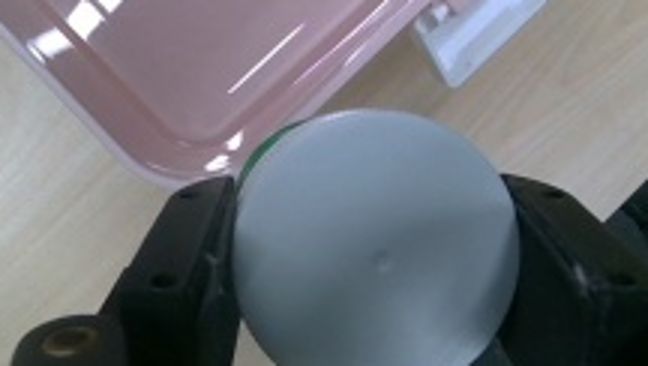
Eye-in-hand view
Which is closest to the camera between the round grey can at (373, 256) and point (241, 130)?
The round grey can at (373, 256).

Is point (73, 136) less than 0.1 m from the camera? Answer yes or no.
No.

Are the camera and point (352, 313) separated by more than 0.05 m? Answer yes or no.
Yes.

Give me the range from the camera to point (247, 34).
0.292 m.

